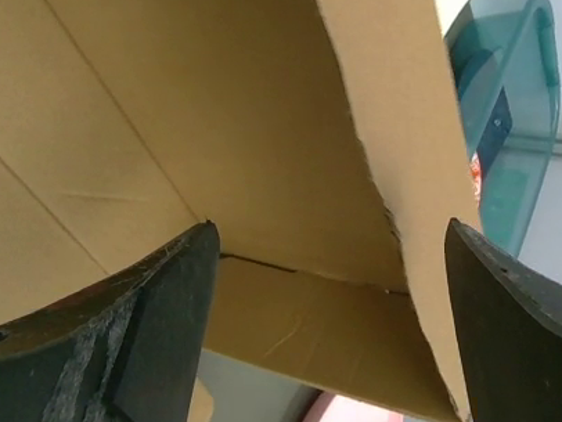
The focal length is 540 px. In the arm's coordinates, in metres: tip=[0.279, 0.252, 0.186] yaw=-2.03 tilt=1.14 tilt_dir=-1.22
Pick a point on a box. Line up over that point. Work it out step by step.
Box: at (170, 28)
Going straight down, the gripper lands at: (17, 170)
Offset right in the picture ≈ 0.032 m
Offset up in the picture ≈ 0.060 m
Picture right, in the arm's axes = (cos(yaw), sin(yaw)) = (cos(-2.03), sin(-2.03)) = (-0.443, -0.896)
Picture up, in the arm's axes = (-sin(yaw), cos(yaw)) = (0.896, -0.443)
Move = offset right × picture right + offset up × picture up = 0.032 × (-0.443, -0.896) + 0.060 × (0.896, -0.443) = (0.040, -0.055) m
Goal = tip + move = (0.279, 0.252) + (0.040, -0.055) = (0.319, 0.197) m
Distance to move = √(0.040² + (-0.055)²) = 0.068 m
Lined up before moving (within 0.02 m)? 0.068 ≥ 0.02, so no
